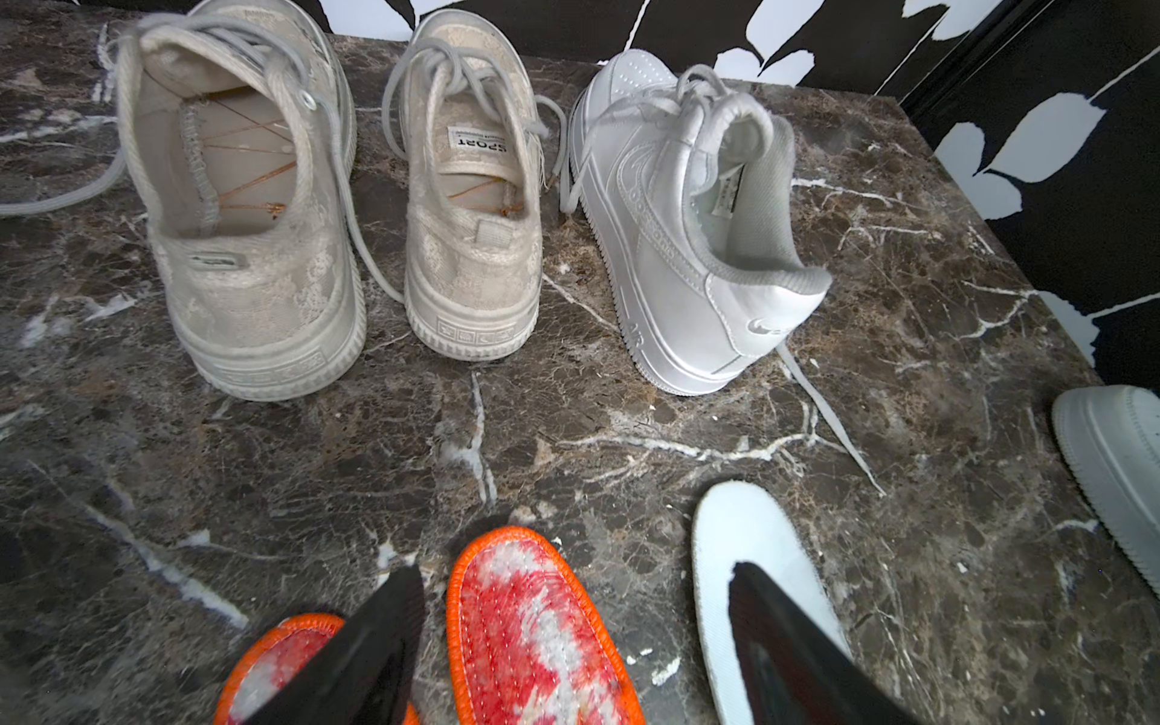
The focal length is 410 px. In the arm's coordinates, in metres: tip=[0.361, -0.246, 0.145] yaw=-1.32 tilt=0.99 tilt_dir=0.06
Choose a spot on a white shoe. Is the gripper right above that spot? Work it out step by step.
White shoe: pixel (473, 127)
Spot straight below the gripper: (501, 585)
Gap right in the picture ~ -0.043 m
Gap up in the picture ~ 0.232 m
Picture right, in the arm's axes = (cos(yaw), sin(yaw)) = (cos(-1.32), sin(-1.32)) = (0.248, -0.969)
Picture up, in the arm's axes = (-sin(yaw), cos(yaw)) = (0.969, 0.248)
Move = gap right * picture right + gap up * picture up = -0.043 * (0.248, -0.969) + 0.232 * (0.969, 0.248) = (0.214, 0.099) m
Target = tip + move = (0.361, -0.246) + (0.214, 0.099) = (0.575, -0.147) m
Length of the move = sqrt(0.214**2 + 0.099**2) = 0.236 m
Lined up (within 0.02 m)? 0.236 >= 0.02, so no
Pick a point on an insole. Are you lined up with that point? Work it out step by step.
Insole: pixel (243, 134)
Spot straight below the gripper: (501, 585)
Gap right in the picture ~ -0.176 m
Gap up in the picture ~ 0.226 m
Picture right, in the arm's axes = (cos(yaw), sin(yaw)) = (cos(-1.32), sin(-1.32)) = (0.248, -0.969)
Picture up, in the arm's axes = (-sin(yaw), cos(yaw)) = (0.969, 0.248)
Move = gap right * picture right + gap up * picture up = -0.176 * (0.248, -0.969) + 0.226 * (0.969, 0.248) = (0.175, 0.227) m
Target = tip + move = (0.361, -0.246) + (0.175, 0.227) = (0.536, -0.019) m
Length of the move = sqrt(0.175**2 + 0.227**2) = 0.287 m
Lined up (within 0.02 m)? 0.287 >= 0.02, so no
